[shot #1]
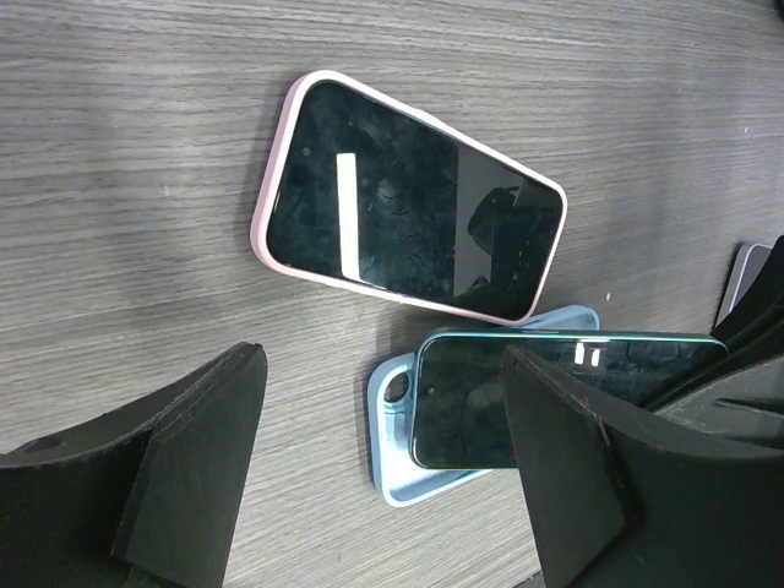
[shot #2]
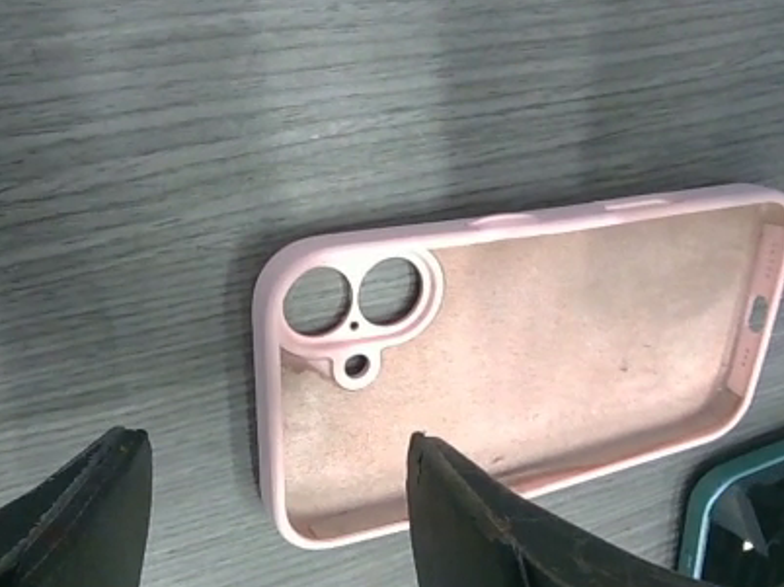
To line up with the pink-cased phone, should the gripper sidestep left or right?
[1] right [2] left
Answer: 1
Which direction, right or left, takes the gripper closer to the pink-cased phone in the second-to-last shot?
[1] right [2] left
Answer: 2
